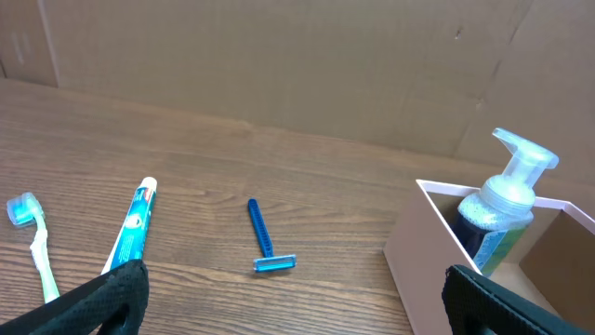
Where would the bottle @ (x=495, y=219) be in the camera's coordinate system (x forward, y left, z up)? Give x, y, z in cm.

(28.0, -18.3, -4.7)

Using camera axes x forward, y left, z up, what displacement in cm would take the gripper's fingertips to the blue handle?

(25.5, 4.6, -3.1)

